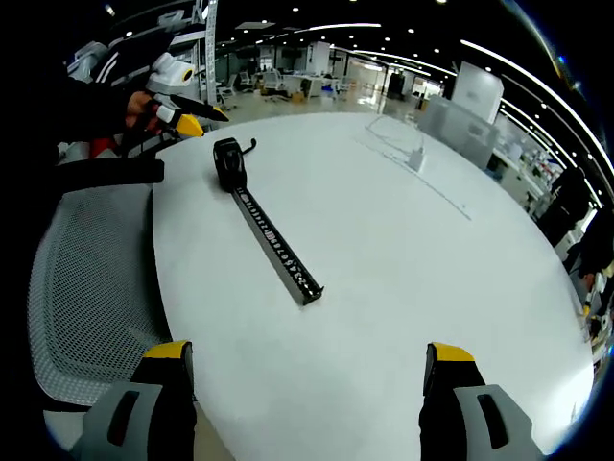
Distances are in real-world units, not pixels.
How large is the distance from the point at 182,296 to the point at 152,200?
288 millimetres

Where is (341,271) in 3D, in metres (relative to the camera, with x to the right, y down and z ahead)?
(0.040, 0.033, 0.248)

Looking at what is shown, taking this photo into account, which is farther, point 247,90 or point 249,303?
point 247,90

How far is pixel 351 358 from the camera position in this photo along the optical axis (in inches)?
7.18

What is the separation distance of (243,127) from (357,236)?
1.761ft

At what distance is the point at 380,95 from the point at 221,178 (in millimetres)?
6015

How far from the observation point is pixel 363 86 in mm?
4092

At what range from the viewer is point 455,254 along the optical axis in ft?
0.925

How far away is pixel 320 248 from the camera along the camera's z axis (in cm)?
26.8

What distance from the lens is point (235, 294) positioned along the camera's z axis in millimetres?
218

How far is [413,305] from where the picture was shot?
0.730 feet

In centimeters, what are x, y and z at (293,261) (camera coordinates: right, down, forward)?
(-1.9, 2.1, 24.3)

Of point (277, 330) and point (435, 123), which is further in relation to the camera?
point (435, 123)

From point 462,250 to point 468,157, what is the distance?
2.685 ft

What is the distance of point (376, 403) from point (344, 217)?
0.257 meters

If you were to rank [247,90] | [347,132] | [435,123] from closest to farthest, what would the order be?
[347,132] → [435,123] → [247,90]

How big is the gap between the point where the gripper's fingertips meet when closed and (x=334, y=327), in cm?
8.6

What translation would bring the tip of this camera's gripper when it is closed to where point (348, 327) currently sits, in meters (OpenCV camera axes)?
(0.039, 0.028, 0.078)

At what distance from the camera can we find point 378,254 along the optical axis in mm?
269

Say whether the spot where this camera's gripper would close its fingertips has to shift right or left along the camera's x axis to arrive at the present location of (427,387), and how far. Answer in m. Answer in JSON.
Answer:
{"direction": "right", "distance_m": 0.053}

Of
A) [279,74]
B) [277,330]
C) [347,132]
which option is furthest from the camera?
[279,74]

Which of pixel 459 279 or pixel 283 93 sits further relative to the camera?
pixel 283 93

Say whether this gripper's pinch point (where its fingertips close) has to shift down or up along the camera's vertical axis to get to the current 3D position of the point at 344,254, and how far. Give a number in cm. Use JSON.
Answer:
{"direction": "up", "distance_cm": 4.9}

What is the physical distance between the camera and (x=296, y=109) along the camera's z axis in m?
2.932

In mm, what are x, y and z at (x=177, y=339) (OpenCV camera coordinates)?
(-146, 105, 173)

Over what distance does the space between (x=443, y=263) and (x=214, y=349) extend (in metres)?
0.332

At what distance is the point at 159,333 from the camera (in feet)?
0.597
